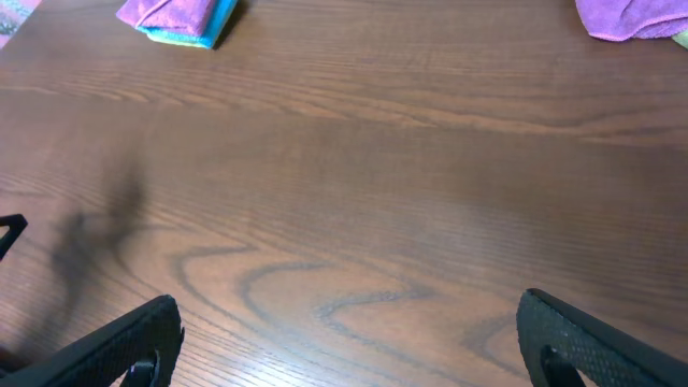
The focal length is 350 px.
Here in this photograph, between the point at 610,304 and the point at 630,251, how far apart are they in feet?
0.168

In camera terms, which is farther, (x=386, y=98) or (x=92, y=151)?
(x=92, y=151)

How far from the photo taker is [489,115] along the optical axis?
0.383 meters

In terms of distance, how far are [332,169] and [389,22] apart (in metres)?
0.236

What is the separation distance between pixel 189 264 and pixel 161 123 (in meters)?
0.239

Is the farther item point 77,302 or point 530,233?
point 77,302

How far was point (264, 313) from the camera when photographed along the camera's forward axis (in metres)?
0.357

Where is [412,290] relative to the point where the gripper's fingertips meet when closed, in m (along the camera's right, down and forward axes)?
(0.068, 0.058, 0.233)

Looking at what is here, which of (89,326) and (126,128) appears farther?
(126,128)

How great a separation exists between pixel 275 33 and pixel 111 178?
325 mm

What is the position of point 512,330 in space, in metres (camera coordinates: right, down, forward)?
(0.145, 0.118, 0.294)

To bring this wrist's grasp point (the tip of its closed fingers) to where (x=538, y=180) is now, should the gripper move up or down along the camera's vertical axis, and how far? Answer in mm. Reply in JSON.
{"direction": "up", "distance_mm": 46}

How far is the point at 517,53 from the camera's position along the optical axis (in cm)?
40.7

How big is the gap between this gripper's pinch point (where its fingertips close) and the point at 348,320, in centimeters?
25.4

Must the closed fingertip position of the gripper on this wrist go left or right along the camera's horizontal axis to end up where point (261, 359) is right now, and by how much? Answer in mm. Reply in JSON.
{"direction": "left", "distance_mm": 77}

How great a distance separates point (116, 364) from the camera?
7.0 centimetres

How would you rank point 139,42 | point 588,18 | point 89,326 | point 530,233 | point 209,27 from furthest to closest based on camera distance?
point 139,42
point 209,27
point 89,326
point 588,18
point 530,233

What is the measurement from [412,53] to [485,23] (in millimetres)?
98

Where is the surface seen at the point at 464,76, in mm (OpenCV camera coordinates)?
(147, -137, 412)

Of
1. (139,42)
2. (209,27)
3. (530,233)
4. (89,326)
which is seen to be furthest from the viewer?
(139,42)

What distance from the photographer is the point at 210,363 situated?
1.153ft

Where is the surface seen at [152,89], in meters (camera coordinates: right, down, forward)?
(-0.305, -0.165, 0.560)

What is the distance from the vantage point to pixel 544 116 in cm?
36.5

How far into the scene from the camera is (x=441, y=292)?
0.321m

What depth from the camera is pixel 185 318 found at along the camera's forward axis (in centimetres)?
37.9

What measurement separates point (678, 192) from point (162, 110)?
626 mm

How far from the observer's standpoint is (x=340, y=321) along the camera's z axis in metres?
0.334
